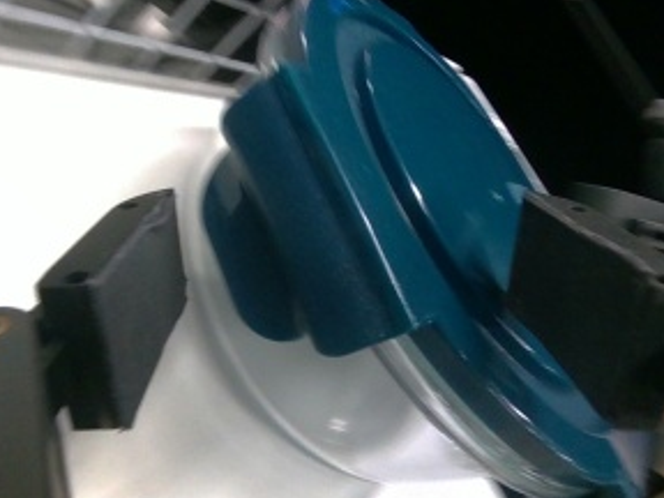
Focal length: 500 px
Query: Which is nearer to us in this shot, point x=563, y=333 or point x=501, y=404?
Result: point x=563, y=333
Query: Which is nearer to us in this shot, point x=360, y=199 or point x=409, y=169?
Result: point x=360, y=199
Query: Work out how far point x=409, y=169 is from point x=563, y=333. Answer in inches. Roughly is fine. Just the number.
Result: 3
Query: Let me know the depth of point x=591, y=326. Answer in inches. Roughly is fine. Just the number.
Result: 4
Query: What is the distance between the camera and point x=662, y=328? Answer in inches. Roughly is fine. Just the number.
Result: 3
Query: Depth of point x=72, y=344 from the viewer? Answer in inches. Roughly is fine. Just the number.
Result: 3
